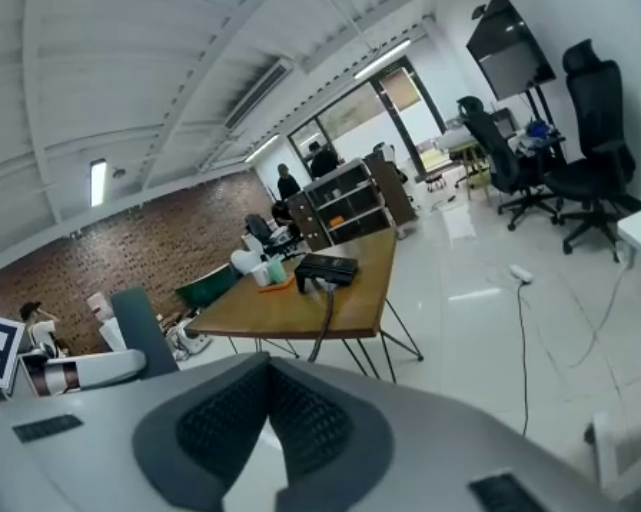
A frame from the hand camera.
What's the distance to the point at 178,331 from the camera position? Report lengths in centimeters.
194.3 cm from the camera.

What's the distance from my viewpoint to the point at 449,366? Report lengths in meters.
Somewhere near 0.937 m.

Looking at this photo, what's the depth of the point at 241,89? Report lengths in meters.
Looks like 2.455 m.

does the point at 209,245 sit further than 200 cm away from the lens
Yes

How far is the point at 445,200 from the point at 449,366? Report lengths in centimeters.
255.7 cm or so.

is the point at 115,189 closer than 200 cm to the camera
No

